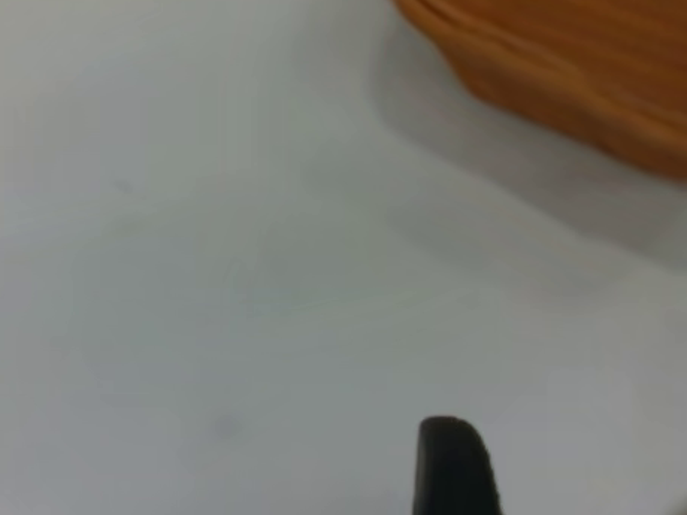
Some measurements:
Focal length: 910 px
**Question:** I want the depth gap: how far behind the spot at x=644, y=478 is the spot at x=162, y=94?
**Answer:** Roughly 0.083 metres farther from the camera.

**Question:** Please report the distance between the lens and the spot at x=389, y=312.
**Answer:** Close to 0.431 metres.

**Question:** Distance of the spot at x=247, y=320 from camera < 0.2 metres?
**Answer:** No

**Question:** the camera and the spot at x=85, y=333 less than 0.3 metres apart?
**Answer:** No

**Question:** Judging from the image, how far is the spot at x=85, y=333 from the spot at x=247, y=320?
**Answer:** My estimate is 0.077 metres.

